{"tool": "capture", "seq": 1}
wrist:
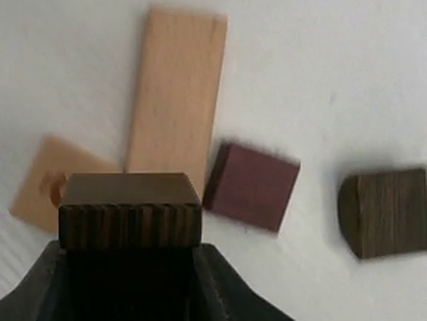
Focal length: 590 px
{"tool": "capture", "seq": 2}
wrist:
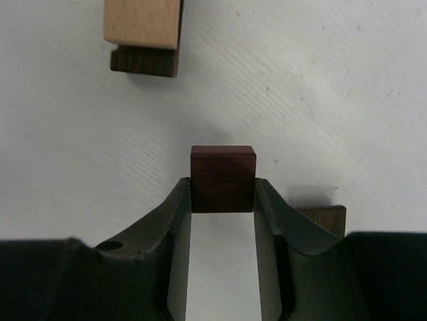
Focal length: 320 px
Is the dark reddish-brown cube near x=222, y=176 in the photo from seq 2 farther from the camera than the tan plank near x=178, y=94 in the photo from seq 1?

nope

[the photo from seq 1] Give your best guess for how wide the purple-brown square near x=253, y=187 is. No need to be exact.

31 mm

